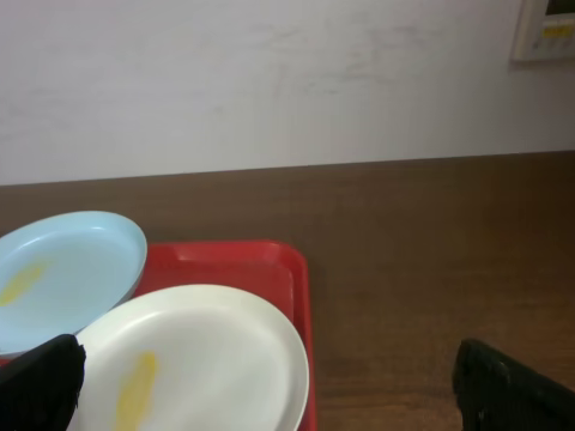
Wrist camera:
the back mint-blue plate at column 48, row 281 offset from gripper (L/R) - Left: 0.219 m.
fingertip-to-white plate at column 197, row 352 lateral offset - Left: 0.055 m.
fingertip plane to the white plate at column 197, row 352 - 0.160 m.
TCP advance needed to reach the back mint-blue plate at column 48, row 281 - 0.250 m.
